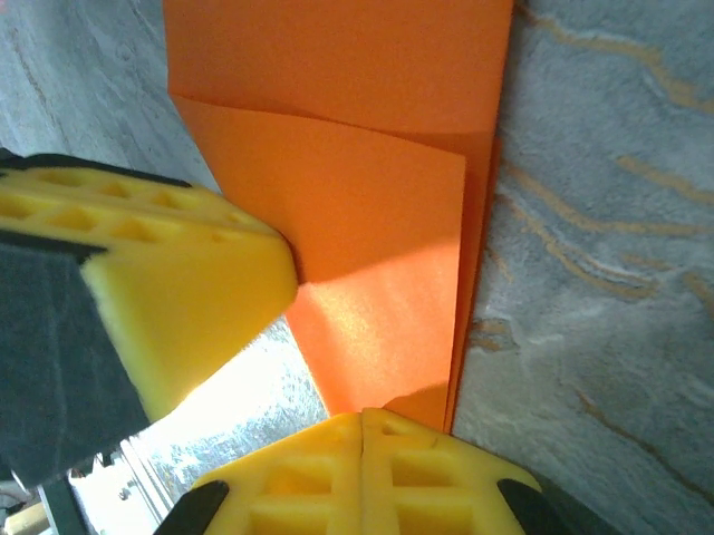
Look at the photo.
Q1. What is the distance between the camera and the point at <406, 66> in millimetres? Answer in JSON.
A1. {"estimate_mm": 65}

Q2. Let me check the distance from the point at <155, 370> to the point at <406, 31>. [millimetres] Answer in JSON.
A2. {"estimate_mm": 71}

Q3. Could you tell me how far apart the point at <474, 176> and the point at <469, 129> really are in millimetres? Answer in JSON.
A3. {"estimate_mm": 7}

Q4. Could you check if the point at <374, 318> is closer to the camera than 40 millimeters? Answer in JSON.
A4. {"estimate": false}

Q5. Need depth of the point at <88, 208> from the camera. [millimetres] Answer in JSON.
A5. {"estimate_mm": 86}

